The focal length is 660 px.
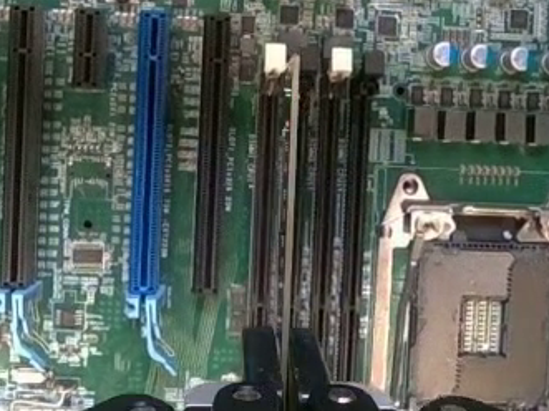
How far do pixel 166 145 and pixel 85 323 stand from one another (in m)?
0.07

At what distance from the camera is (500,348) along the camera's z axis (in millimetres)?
234

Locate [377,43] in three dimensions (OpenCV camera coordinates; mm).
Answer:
(35, -55, 219)

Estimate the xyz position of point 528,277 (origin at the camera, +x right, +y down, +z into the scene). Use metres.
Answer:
(0.087, 0.024, 0.232)

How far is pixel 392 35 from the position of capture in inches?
8.63

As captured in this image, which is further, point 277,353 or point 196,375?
point 196,375

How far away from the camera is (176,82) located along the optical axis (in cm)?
21.2

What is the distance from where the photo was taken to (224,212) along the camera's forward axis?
219mm

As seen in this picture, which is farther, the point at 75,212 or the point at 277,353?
the point at 75,212

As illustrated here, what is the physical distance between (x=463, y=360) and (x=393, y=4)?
0.12 meters

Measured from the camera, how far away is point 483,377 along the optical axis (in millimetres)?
234

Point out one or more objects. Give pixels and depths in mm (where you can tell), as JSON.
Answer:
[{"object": "empty cpu socket", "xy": [480, 317], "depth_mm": 232}, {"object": "ram", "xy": [284, 209]}]

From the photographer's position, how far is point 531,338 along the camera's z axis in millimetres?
235

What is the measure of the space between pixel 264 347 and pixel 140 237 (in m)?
0.08

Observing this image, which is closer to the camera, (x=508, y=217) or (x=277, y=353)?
(x=277, y=353)

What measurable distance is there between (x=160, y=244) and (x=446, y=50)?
11.3cm

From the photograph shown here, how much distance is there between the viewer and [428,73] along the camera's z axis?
0.22 meters

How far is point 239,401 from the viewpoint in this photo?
112 mm
